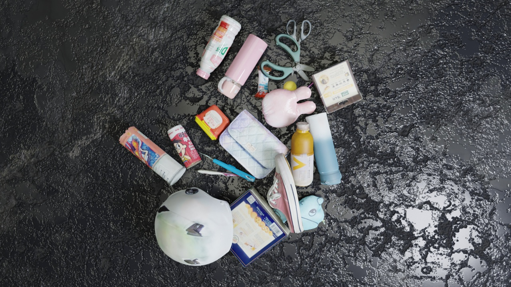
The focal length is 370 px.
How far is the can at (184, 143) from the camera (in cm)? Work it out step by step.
Edge pixels: (173, 127), (194, 165)
Physical size across the line of sight ~ 13.7 cm
Size in the image = sqrt((194 - 173)**2 + (165 - 127)**2) = 43 px
Distance = focal length * physical size / size in the image = 370 * 13.7 / 43 = 117.9 cm
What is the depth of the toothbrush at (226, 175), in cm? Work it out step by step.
Edge pixels: (198, 170), (254, 179)
Physical size across the line of sight ~ 18.1 cm
Size in the image = sqrt((254 - 198)**2 + (179 - 170)**2) = 57 px
Distance = focal length * physical size / size in the image = 370 * 18.1 / 57 = 117.5 cm
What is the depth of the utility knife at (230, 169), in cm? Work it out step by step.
Edge pixels: (200, 152), (254, 180)
Physical size across the line of sight ~ 19.0 cm
Size in the image = sqrt((254 - 200)**2 + (180 - 152)**2) = 61 px
Distance = focal length * physical size / size in the image = 370 * 19.0 / 61 = 115.2 cm
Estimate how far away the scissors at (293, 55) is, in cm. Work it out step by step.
Edge pixels: (260, 69), (314, 69)
Physical size across the line of sight ~ 16.4 cm
Size in the image = 314 - 260 = 54 px
Distance = focal length * physical size / size in the image = 370 * 16.4 / 54 = 112.4 cm
